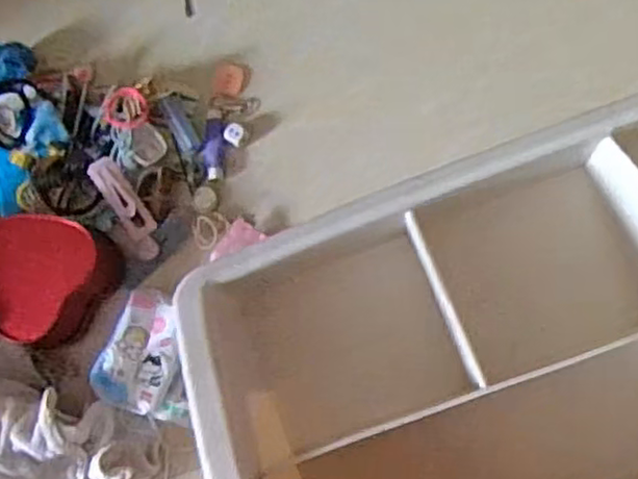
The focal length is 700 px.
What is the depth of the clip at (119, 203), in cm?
50.8
